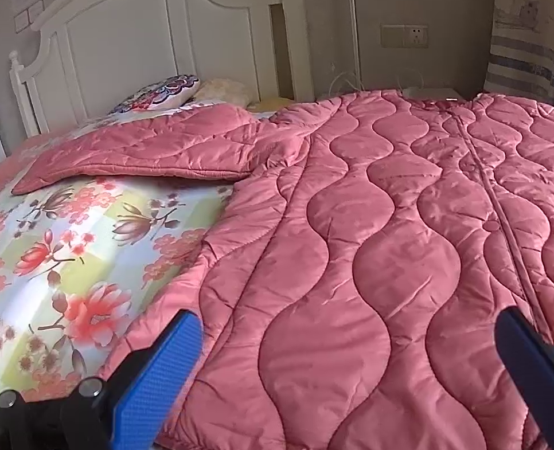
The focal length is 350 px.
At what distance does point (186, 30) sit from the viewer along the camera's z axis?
117.9 centimetres

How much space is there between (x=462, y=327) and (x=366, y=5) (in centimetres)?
123.7

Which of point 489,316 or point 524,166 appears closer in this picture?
point 489,316

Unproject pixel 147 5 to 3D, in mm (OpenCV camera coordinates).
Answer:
(-556, -837, 1133)

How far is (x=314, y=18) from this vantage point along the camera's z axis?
43.28 inches

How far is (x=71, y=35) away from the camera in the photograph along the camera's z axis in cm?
122.8

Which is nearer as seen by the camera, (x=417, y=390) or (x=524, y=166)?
(x=417, y=390)

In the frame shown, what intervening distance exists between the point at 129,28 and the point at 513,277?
1.522 m

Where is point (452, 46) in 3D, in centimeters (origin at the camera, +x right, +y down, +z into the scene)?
(61.8, -66.4, 105.7)

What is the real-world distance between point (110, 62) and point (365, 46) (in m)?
1.063

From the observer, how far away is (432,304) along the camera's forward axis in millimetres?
149

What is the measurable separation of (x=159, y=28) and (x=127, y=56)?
192 millimetres

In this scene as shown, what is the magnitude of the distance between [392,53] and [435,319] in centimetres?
123.6

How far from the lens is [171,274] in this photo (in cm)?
31.8

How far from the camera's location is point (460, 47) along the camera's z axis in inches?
41.45

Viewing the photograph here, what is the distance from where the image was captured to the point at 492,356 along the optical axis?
4.61 inches

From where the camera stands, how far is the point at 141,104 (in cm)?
102.5

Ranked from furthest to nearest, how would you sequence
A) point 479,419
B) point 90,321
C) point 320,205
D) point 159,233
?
point 159,233, point 90,321, point 320,205, point 479,419

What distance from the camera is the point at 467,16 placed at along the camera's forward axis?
974 millimetres

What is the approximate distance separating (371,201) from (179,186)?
0.988ft

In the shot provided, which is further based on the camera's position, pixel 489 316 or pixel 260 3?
pixel 260 3

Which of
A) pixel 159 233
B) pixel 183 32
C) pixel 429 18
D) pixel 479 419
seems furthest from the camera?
pixel 183 32

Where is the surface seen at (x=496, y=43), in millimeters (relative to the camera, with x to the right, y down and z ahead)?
(634, -555, 807)
